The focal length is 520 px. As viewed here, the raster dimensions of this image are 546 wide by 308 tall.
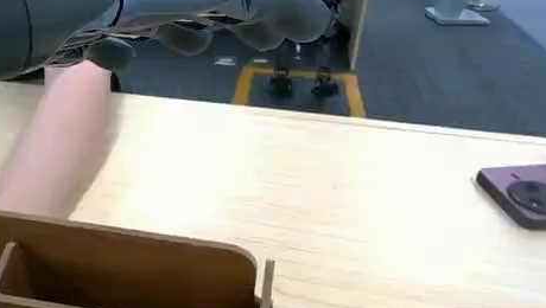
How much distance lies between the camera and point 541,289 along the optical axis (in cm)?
38.4

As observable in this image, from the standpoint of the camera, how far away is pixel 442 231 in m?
0.43

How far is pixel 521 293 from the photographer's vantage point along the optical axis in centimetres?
37.9

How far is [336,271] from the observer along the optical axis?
1.235ft

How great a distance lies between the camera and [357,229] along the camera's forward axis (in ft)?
1.38

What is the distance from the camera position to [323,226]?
41.9cm

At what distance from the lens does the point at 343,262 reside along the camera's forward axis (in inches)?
15.18
